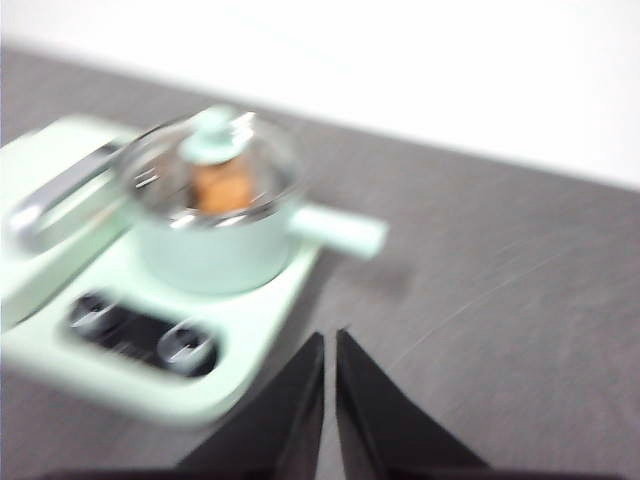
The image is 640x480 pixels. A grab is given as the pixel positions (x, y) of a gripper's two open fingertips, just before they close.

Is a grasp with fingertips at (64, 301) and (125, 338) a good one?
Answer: Yes

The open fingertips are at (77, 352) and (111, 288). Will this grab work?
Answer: No

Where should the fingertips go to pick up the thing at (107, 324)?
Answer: [[61, 295], [133, 341]]

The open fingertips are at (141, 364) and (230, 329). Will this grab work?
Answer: Yes

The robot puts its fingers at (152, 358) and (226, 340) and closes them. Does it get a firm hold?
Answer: Yes

